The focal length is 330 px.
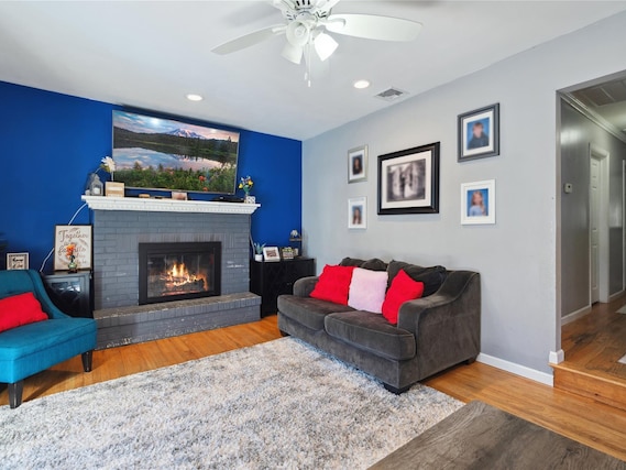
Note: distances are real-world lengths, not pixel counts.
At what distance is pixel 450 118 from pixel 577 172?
5.95 feet

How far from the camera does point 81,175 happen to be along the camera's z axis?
145 inches

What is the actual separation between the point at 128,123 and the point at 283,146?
222cm

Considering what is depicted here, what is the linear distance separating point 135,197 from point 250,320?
82.3 inches

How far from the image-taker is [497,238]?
2.84m

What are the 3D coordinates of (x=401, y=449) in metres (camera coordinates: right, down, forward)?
(0.34, 0.82, 1.25)

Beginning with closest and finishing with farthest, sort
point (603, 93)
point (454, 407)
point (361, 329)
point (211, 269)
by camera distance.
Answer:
point (454, 407), point (361, 329), point (603, 93), point (211, 269)

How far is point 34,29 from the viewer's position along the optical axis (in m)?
2.36

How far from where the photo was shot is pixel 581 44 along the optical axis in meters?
2.36

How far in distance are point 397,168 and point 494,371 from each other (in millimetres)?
2229

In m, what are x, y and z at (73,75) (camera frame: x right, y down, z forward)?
(-2.27, -1.51, 3.09)

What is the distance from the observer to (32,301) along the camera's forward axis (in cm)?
275

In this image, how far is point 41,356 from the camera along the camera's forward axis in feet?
7.72

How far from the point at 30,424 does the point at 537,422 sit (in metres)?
3.20

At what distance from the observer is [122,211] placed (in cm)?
381

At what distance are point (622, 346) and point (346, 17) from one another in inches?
139

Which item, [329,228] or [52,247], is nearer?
[52,247]

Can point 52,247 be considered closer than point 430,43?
No

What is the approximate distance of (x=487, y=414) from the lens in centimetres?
147

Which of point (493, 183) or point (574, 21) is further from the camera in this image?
point (493, 183)

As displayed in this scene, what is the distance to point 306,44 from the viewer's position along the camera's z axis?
2.17 m

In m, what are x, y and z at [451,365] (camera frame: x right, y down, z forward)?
(1.19, 1.12, 2.78)

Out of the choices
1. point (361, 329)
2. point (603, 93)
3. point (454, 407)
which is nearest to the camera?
point (454, 407)
